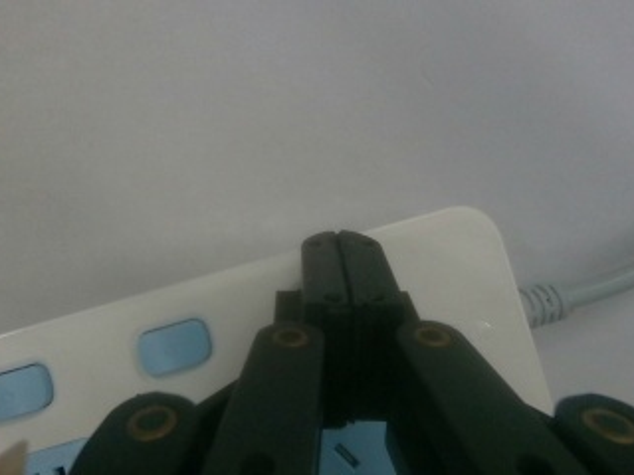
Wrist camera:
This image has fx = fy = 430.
How do the spot at x=633, y=68 and the spot at x=298, y=317 compare, which is closer to the camera? -> Pretty sure it's the spot at x=298, y=317.
Please give distance of the spot at x=98, y=60 from the spot at x=547, y=76. Measure in mm. No need to be exact. -> 156mm
I need to know if the spot at x=547, y=76 is closer than 200mm to the camera. -> yep
distance from the spot at x=633, y=68 to the spot at x=395, y=161 (mm)? No need to be exact. -> Looks like 93mm.
